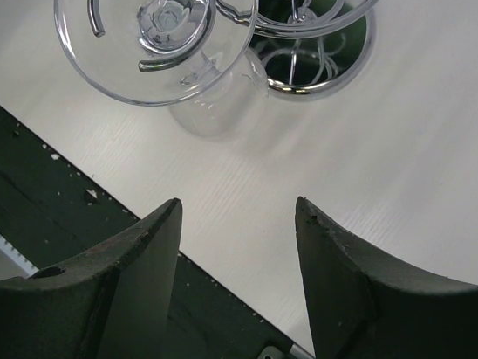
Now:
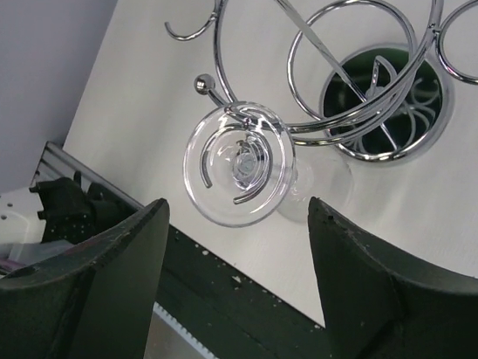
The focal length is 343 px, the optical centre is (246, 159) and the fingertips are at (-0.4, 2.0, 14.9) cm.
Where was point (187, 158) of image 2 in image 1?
out of view
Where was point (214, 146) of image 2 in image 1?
out of view
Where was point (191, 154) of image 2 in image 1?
out of view
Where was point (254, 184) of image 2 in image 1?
[172, 50]
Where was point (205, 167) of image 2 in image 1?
out of view
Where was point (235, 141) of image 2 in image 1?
out of view
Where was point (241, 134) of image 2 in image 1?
out of view
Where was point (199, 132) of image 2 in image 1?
out of view
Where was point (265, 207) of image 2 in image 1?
[175, 93]
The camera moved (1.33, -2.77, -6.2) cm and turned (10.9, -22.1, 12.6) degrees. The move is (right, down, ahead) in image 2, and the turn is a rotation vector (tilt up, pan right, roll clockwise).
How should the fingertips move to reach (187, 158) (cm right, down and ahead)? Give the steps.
Same point in image 1: out of view, so can't triangulate
Depth: about 20.4 cm
Right of the camera = (x - centre x) * depth / focal length = (187 - 246) * 20.4 / 343 = -3.5 cm
Down from the camera = (y - centre y) * depth / focal length = (158 - 159) * 20.4 / 343 = -0.1 cm
Offset = (right, down, depth) - fingertips = (-3.5, -0.1, 20.4) - (-0.4, 2.0, 14.9) = (-3.1, -2.1, 5.5) cm
Between the fingers? no
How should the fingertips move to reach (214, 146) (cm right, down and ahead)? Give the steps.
Same point in image 1: out of view, so can't triangulate
Depth: about 19.9 cm
Right of the camera = (x - centre x) * depth / focal length = (214 - 246) * 19.9 / 343 = -1.9 cm
Down from the camera = (y - centre y) * depth / focal length = (146 - 159) * 19.9 / 343 = -0.8 cm
Offset = (right, down, depth) - fingertips = (-1.9, -0.8, 19.9) - (-0.4, 2.0, 14.9) = (-1.5, -2.8, 5.0) cm
Between the fingers? no
